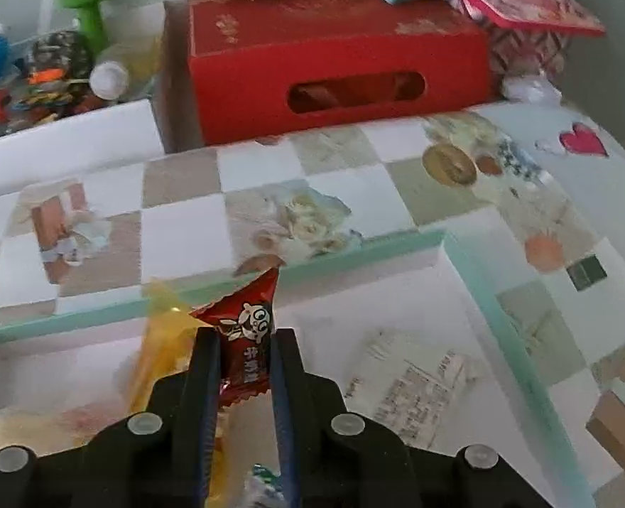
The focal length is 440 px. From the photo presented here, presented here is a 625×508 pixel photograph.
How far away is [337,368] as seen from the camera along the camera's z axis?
22.6 centimetres

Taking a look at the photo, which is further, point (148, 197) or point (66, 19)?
point (66, 19)

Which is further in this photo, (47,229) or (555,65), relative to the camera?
(555,65)

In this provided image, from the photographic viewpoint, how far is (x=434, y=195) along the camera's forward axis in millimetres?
307

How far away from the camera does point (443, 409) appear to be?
0.182m

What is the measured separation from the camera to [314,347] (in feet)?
0.769

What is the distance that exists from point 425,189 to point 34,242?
297 mm

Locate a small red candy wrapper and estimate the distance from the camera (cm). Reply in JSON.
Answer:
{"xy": [243, 332], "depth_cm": 11.8}

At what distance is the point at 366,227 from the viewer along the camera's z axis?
0.292 meters

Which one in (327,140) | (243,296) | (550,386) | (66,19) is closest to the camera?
(243,296)

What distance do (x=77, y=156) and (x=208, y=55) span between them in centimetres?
15.9

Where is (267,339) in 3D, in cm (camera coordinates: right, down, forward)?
(-1.2, 2.4, 12.1)

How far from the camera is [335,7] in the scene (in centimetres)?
45.9

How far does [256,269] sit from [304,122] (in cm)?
21.2

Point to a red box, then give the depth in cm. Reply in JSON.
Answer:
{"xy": [332, 66], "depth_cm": 40.9}

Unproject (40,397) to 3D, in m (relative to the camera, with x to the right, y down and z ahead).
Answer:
(-0.153, 0.087, 0.209)

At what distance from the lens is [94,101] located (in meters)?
0.442

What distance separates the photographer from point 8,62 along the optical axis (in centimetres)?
47.6

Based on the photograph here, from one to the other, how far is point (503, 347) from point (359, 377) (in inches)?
3.26
